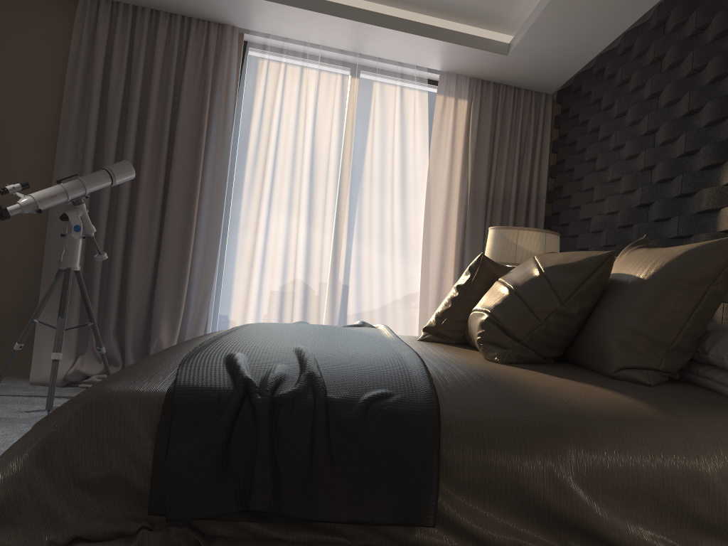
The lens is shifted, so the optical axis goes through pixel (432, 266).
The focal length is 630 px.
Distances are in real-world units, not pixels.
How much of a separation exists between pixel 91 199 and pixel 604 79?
344 cm

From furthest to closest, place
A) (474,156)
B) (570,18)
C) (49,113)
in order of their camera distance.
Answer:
(474,156) → (49,113) → (570,18)

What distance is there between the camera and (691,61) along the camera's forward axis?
2.99m

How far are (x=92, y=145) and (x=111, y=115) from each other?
23 centimetres

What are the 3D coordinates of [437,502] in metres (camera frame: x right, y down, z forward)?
(0.01, 0.48, 1.26)

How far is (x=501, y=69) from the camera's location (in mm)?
4627

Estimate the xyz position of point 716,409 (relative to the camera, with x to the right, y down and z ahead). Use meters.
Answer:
(0.72, 0.36, 1.59)

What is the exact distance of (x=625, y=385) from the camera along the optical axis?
1734mm

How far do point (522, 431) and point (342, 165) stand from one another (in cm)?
348

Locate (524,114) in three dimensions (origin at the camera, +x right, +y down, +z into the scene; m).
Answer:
(0.74, -1.23, 5.03)

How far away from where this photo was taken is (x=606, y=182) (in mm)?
3912

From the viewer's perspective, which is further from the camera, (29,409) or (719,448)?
(29,409)

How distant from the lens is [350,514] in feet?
4.05

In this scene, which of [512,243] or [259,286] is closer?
[512,243]

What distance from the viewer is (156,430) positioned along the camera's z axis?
125cm

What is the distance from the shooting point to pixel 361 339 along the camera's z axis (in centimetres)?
213

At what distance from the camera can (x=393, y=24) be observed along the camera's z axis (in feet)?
13.5

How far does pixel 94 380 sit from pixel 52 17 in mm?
2371

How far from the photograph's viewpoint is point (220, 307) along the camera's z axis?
4335 mm

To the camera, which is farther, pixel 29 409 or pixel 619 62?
pixel 619 62

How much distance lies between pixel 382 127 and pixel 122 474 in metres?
3.78

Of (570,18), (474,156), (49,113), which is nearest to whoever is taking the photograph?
(570,18)

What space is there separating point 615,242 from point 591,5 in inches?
52.7
